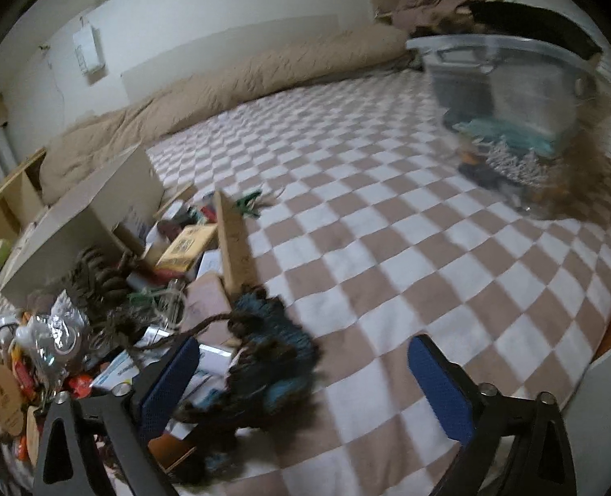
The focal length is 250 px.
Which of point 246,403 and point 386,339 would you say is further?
point 386,339

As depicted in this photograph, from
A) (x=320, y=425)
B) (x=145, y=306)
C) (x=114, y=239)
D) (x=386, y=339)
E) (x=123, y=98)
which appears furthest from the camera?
(x=123, y=98)

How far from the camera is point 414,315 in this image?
163 mm

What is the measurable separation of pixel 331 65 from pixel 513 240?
96.2cm

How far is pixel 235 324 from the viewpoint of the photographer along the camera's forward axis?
0.534 ft

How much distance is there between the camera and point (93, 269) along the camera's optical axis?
0.603 ft

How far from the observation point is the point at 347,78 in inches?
34.20

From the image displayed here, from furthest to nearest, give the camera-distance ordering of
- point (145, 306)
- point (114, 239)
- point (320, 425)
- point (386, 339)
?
point (114, 239) > point (145, 306) > point (386, 339) > point (320, 425)

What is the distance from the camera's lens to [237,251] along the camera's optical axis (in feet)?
0.744

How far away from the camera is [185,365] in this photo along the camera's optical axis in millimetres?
84

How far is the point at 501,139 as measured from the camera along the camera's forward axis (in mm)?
210

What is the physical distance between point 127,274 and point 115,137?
0.971 meters

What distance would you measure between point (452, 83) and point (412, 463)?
0.388 meters

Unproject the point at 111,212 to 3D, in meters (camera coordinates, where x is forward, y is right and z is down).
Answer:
(0.238, -0.234, -0.048)

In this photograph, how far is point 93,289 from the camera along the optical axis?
0.175m

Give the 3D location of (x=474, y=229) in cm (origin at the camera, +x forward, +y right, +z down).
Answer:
(21.0, 16.7, -2.1)

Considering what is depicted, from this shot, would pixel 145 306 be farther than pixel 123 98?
No

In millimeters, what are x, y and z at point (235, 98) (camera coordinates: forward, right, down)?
(830, -267, -585)

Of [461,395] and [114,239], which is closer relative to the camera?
[461,395]

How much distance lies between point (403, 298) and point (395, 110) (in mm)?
525

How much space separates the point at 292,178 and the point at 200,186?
0.181 m

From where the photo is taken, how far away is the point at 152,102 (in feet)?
2.687

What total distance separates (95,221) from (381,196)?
33.0cm
